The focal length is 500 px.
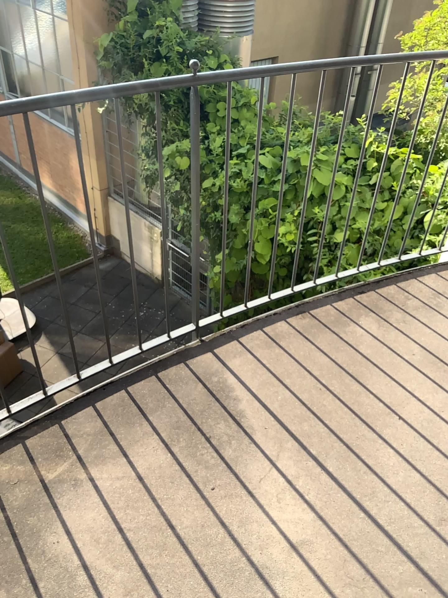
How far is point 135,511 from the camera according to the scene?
147cm

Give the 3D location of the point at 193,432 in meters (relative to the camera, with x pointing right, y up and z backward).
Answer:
(-0.11, -0.46, -1.71)

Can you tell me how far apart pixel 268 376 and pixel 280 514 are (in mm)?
559

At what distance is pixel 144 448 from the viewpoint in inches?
64.8

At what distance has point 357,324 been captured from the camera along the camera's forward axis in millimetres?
2199

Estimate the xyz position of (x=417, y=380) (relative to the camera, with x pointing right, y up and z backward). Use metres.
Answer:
(0.75, -0.33, -1.95)

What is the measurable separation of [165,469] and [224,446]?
0.21 meters

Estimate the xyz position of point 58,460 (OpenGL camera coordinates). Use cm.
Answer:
(-53, -52, -160)

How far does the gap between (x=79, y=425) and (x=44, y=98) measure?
3.43 feet

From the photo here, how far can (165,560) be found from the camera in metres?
1.37

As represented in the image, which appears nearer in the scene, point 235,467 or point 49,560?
point 49,560

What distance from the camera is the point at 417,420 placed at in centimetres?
180

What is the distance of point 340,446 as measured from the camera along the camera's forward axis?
1703 millimetres

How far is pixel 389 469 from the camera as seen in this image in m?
1.64

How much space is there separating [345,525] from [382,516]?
0.41 feet

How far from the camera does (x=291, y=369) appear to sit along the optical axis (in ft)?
6.49

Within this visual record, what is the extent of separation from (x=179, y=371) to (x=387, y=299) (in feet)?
3.47

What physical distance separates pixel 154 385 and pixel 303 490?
0.65 m

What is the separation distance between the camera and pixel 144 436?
1.68 m
